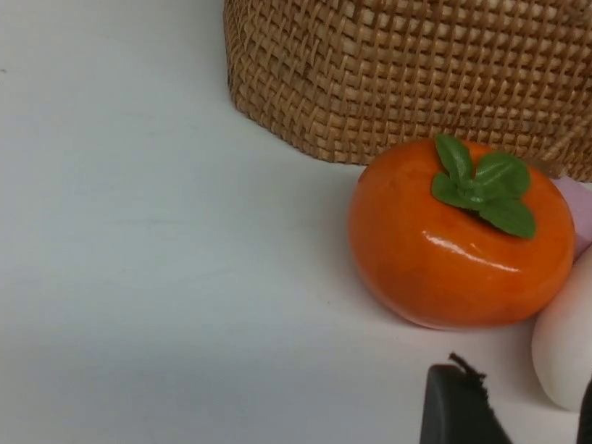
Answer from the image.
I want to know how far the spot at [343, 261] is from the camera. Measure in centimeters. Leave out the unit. 28.2
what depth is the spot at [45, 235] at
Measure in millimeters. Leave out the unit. 252
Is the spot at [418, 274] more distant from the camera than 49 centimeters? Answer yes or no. No
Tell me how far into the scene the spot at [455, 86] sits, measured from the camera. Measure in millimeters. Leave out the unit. 308
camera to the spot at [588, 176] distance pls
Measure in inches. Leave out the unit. 14.6
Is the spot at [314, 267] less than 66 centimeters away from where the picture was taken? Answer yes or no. Yes
